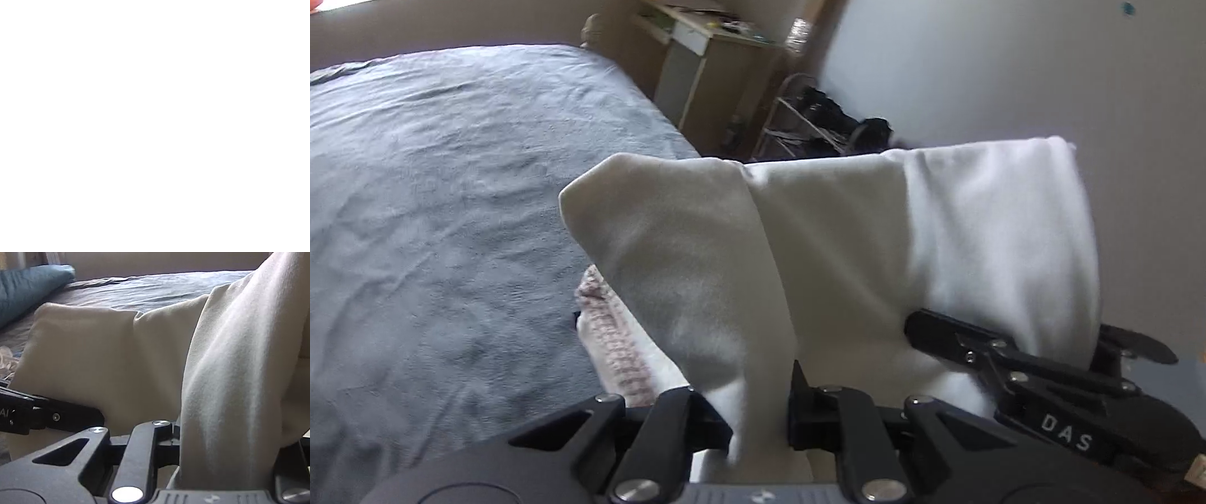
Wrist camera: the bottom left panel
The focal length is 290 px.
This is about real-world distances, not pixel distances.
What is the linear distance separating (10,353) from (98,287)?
2.563ft

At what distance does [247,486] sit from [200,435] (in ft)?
0.068

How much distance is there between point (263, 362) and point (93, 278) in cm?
250.1

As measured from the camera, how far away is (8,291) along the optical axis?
4.334 ft

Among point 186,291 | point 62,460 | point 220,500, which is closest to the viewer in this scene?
point 220,500

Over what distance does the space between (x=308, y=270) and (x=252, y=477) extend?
5.9 centimetres

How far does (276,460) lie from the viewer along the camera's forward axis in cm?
7.0

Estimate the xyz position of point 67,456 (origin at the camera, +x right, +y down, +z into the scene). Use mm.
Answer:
(-27, 24, 82)

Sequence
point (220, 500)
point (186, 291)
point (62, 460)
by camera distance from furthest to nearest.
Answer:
point (186, 291)
point (62, 460)
point (220, 500)

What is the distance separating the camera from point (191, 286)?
4.797 ft

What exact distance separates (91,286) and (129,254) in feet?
2.307

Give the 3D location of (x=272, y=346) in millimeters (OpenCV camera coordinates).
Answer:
(30, -8, 68)

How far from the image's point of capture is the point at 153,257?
217.9 cm

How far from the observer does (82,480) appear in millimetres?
69

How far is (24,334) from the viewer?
4.222 ft

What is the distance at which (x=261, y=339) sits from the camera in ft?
0.233

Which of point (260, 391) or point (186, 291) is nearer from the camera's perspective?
point (260, 391)

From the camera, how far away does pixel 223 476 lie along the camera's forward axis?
7.7 centimetres

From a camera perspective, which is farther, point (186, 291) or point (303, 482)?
point (186, 291)

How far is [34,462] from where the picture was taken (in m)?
0.075

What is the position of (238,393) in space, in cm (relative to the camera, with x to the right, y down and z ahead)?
(2.2, 0.4, 7.5)
